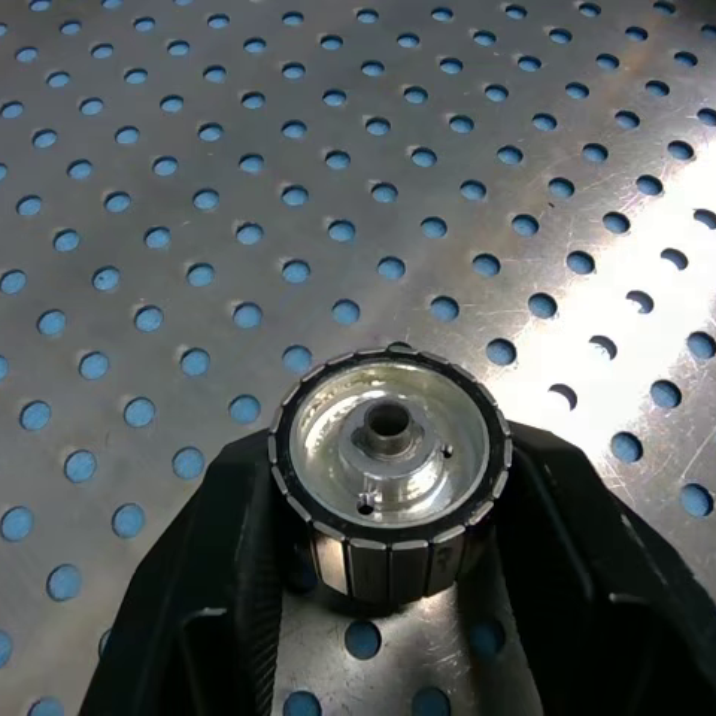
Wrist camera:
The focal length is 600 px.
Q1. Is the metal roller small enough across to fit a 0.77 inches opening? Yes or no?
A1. No

